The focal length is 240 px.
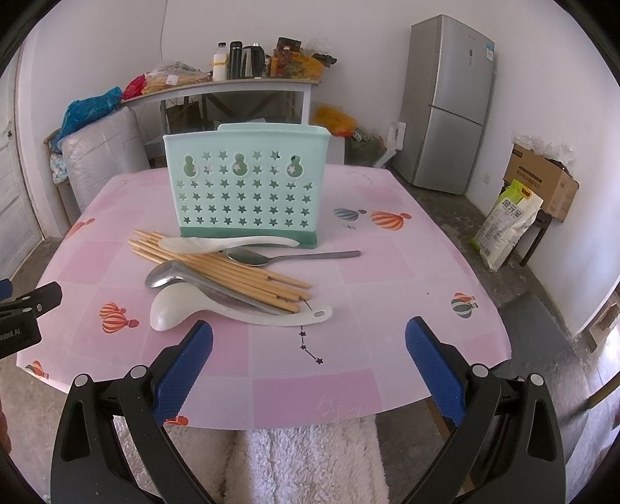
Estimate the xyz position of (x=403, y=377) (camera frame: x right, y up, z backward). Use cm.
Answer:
(8.1, -10.2, -17.1)

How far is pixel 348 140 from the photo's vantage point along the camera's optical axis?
1815 mm

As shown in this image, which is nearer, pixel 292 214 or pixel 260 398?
pixel 260 398

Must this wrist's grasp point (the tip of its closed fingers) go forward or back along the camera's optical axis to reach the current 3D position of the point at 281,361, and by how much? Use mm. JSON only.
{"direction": "forward", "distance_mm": 49}

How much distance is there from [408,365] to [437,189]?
2070mm

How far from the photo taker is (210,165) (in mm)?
222

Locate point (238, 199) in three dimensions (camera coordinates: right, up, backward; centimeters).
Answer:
(-7.7, 6.3, -25.3)

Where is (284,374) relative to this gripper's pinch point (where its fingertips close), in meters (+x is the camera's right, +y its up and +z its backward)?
(-0.019, -0.056, -0.040)

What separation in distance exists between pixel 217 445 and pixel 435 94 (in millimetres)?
2083

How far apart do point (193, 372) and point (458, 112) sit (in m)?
2.169

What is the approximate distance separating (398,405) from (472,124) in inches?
86.50

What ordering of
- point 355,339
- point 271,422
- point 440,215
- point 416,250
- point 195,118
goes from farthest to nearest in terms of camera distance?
point 195,118 → point 440,215 → point 416,250 → point 355,339 → point 271,422

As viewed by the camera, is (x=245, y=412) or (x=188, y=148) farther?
(x=188, y=148)

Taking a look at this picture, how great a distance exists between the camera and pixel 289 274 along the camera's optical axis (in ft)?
0.854

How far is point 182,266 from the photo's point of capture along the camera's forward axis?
21.8 cm

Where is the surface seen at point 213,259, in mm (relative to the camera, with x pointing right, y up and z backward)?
(-104, -3, -253)

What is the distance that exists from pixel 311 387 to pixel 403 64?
255.8cm

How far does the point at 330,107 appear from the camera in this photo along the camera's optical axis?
1897mm

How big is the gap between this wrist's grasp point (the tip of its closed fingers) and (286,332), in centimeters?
8.1

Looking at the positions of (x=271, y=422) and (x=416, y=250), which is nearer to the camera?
(x=271, y=422)

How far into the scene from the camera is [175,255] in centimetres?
25.5

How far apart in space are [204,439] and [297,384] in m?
0.088

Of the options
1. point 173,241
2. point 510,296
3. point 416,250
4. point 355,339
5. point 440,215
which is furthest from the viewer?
point 440,215

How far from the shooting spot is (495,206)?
104.6 cm

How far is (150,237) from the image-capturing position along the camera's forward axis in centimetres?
28.7

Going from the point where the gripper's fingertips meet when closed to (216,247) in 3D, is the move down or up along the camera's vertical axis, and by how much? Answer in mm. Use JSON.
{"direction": "up", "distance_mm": 46}

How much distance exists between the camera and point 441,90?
1273 millimetres
